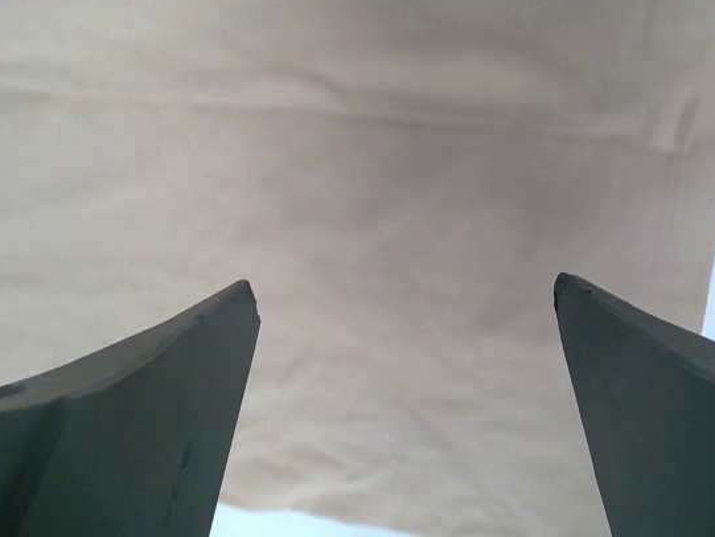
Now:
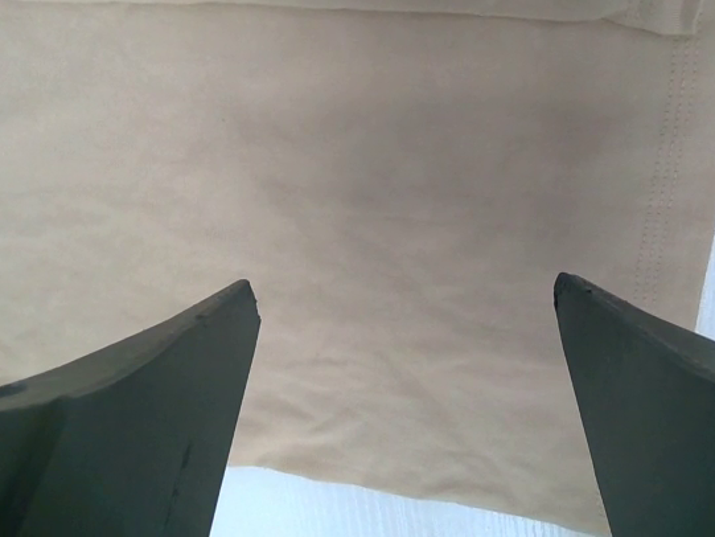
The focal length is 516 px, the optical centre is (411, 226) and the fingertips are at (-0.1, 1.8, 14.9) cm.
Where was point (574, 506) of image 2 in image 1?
out of view
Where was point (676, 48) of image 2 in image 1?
[671, 165]
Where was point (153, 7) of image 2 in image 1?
[219, 109]
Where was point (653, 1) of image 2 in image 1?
[653, 127]
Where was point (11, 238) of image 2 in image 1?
[69, 300]
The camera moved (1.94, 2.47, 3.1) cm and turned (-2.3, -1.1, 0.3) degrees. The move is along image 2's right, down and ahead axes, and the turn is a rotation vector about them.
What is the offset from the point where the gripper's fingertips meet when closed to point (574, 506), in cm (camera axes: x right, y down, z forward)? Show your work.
Same point in image 1: out of view, so can't triangulate
Depth ≈ 22.4 cm
Right of the camera = (x - centre x) · depth / focal length = (574 - 411) · 22.4 / 516 = 7.1 cm
Down from the camera = (y - centre y) · depth / focal length = (506 - 226) · 22.4 / 516 = 12.2 cm
From the fingertips = (right, down, depth) - fingertips = (7.1, 12.2, 22.4) - (-0.1, 1.8, 14.9) = (7.2, 10.4, 7.5) cm
Between the fingers? no
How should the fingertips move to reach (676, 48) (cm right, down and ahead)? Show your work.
Same point in image 1: (671, 165)
Lens distortion: small
Without the rotation = (671, 165) rotated by (2.3, 1.1, -0.3) degrees = (685, 142)
Parallax in y = 142 - 48 = 94 px
Pixels from centre = 142 - 226 = -84 px
Depth = (focal length · move down - pixels from centre · move ahead) / parallax = (516 · 2.47 - (-84) · 3.1) / 94 = (1274.52 - (-260.4)) / 94 = 1534.92 / 94 = 16.3 cm
Right of the camera ≈ 8.5 cm
Down from the camera ≈ -5.7 cm
From the fingertips = (right, down, depth) - fingertips = (8.5, -5.7, 16.3) - (-0.1, 1.8, 14.9) = (8.6, -7.5, 1.4) cm
Between the fingers? no
